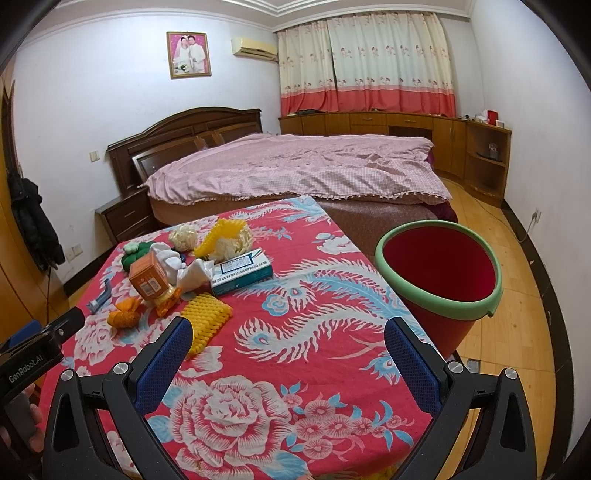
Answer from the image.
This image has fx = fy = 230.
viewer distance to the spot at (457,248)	0.39 m.
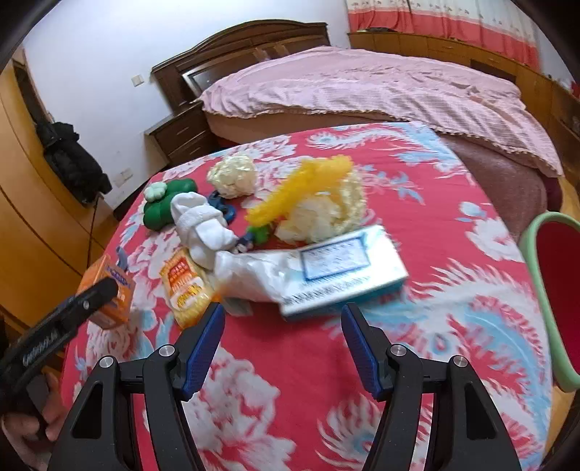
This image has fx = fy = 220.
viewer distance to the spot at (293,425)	0.11 m.
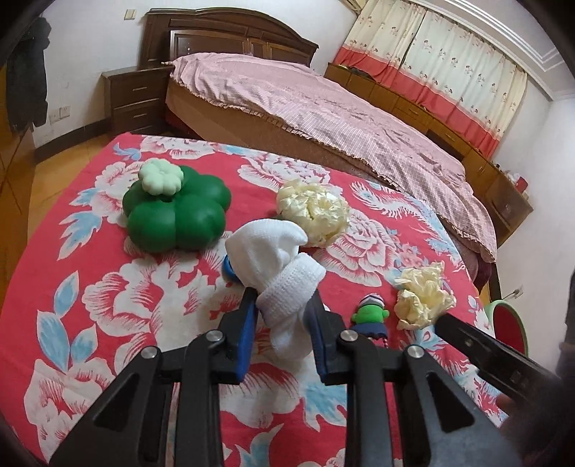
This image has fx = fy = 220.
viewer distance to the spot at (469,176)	1.92 m.
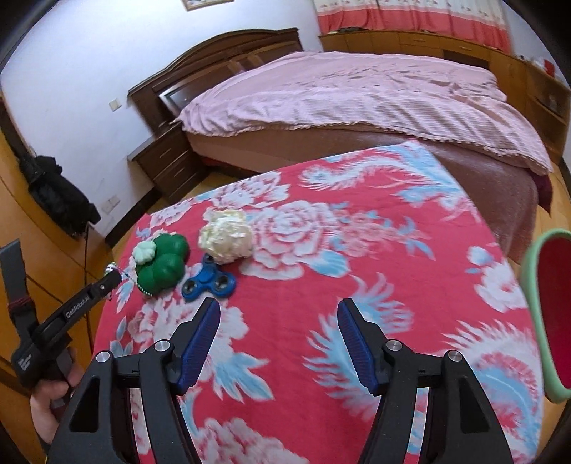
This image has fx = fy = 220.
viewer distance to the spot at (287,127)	0.73 m.
